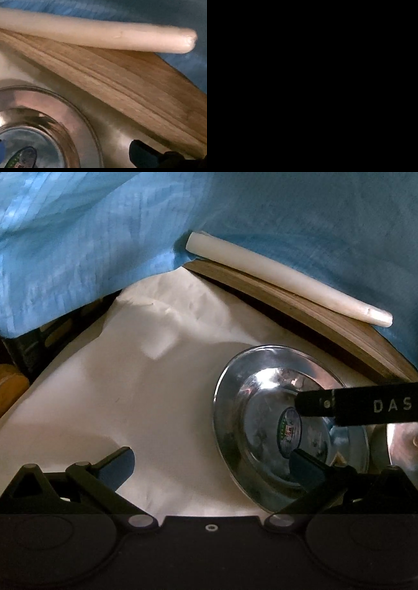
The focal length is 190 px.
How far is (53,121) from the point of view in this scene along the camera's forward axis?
18.1 centimetres

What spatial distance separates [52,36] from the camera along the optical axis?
0.157 m

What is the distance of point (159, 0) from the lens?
0.473ft

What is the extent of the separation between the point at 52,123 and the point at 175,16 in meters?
0.148

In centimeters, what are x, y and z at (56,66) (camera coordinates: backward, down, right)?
(-15.2, -1.4, -3.7)

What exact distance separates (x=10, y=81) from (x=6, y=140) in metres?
0.074

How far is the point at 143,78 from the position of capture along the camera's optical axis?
152mm

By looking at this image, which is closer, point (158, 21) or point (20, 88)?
point (158, 21)

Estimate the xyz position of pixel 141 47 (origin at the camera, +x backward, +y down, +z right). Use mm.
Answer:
(-150, -29, 30)

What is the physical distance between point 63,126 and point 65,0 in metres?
0.121

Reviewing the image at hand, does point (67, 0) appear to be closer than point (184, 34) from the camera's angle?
No

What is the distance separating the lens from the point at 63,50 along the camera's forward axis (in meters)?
0.161

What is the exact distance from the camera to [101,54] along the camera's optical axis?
16.0 centimetres

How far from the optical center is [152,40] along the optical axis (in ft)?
0.481

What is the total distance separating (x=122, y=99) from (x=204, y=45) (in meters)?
0.084

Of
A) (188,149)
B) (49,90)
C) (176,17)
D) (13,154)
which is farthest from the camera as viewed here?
(49,90)

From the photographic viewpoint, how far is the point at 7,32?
0.169 meters

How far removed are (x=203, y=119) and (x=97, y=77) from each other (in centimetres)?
9.1

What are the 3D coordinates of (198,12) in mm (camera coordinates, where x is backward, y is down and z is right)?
(-134, -55, 77)

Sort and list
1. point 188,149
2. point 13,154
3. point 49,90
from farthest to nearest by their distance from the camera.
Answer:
point 49,90 → point 13,154 → point 188,149

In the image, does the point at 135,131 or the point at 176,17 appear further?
the point at 135,131

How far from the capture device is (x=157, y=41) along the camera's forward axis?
0.482 feet

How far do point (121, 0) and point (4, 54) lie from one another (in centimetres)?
15.1
